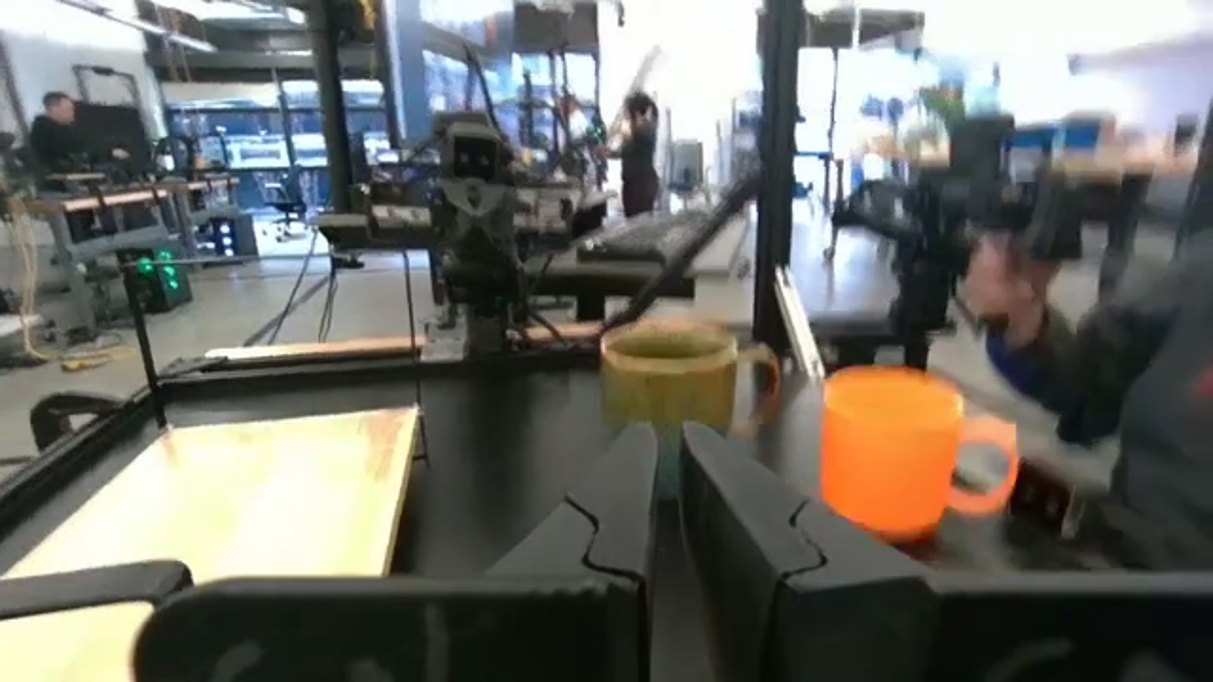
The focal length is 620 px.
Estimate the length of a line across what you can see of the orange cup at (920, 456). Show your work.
Physical size ≈ 11.1 cm
Edges: (920, 372), (920, 537)
Apparent size = 537 − 372 = 165 px
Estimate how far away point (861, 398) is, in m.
0.435
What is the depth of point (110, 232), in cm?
373.3
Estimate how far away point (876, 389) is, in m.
0.437
